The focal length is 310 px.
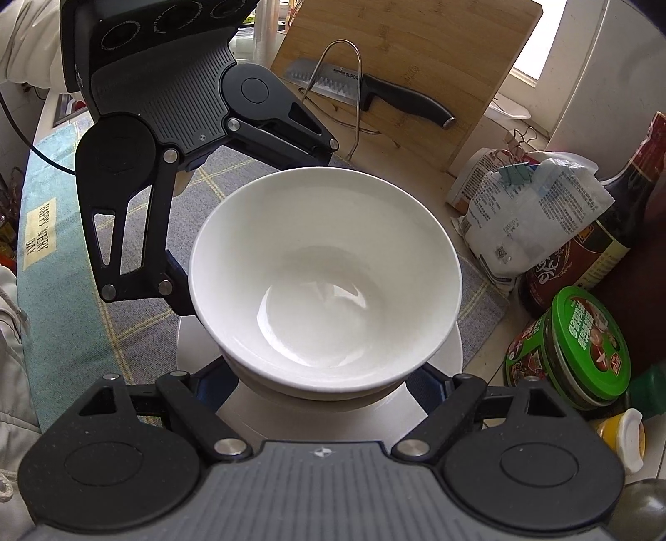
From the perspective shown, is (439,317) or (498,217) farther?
(498,217)

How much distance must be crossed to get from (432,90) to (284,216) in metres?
0.269

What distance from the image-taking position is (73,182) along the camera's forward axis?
314 millimetres

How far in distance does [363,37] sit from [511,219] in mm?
299

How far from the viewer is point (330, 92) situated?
36.6cm

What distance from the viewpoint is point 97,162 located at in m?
0.107

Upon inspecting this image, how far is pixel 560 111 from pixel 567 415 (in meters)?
0.453

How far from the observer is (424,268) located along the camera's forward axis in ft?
0.425

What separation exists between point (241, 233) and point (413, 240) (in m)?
0.077

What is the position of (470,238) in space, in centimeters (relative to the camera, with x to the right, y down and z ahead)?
(15.9, -4.9, 30.2)

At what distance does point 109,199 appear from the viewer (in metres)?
0.113

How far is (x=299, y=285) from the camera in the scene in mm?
152

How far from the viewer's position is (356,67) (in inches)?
12.76

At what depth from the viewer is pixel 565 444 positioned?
0.146 ft

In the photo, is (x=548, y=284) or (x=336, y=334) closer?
(x=336, y=334)

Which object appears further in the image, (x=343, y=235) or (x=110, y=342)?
(x=110, y=342)

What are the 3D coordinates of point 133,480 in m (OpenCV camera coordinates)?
(-0.035, 0.036, 0.040)

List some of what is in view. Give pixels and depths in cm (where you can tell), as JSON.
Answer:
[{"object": "white ceramic bowl", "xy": [325, 271], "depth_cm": 15.6}, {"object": "wooden cutting board", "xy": [416, 63], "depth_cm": 28.0}, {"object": "teal cloth mat", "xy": [63, 291], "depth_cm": 22.1}, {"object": "cream label", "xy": [38, 234]}, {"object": "black-handled kitchen knife", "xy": [333, 81], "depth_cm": 35.3}]
